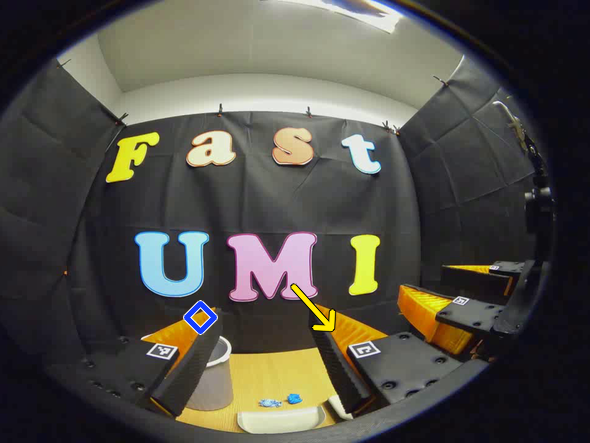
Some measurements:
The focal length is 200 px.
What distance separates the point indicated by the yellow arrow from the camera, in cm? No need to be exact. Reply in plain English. The point indicated by the yellow arrow appears at a camera distance of 10 centimetres.
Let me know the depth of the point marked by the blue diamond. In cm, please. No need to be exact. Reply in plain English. In camera coordinates, the point marked by the blue diamond has a depth of 10 centimetres.
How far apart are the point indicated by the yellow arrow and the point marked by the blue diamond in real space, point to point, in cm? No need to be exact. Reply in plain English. Taking depth into account, the point indicated by the yellow arrow and the point marked by the blue diamond are 8 centimetres apart.
